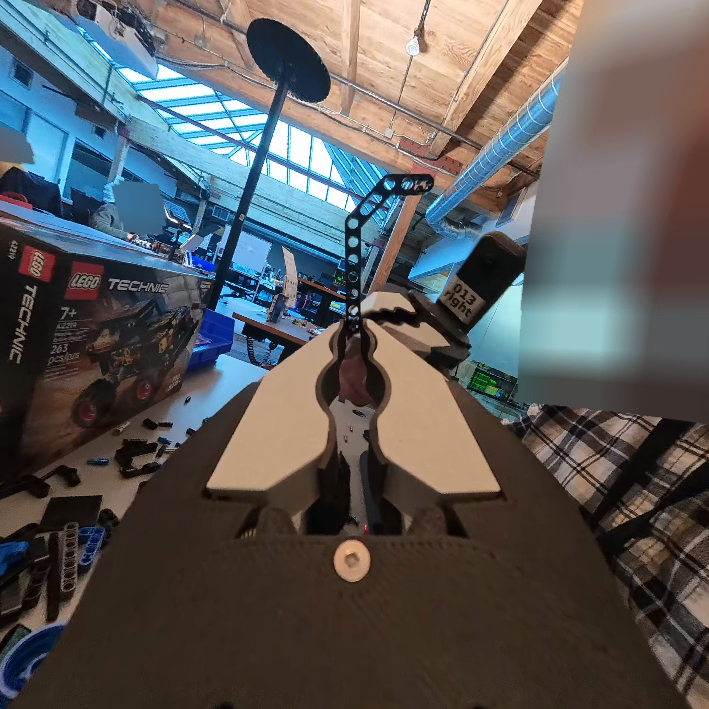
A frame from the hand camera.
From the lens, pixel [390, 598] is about 4.5 centimeters away.
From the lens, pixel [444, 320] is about 26.1 centimeters away.
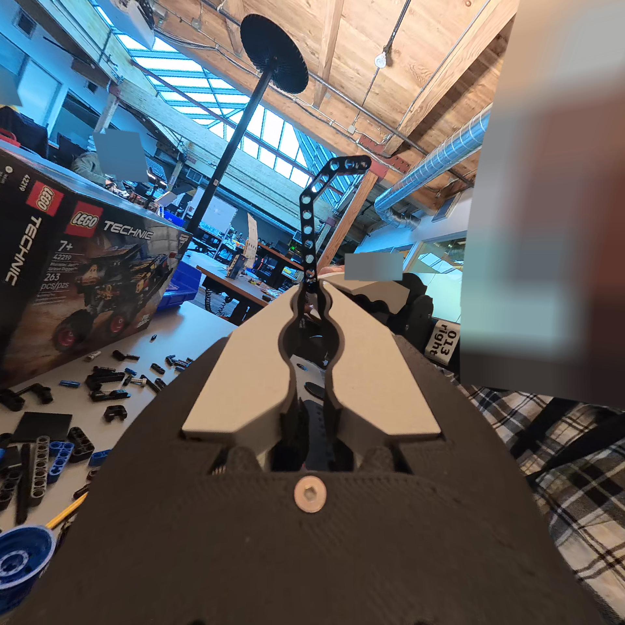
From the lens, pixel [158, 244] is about 35.7 centimeters away.
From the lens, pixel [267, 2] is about 298.9 centimeters away.
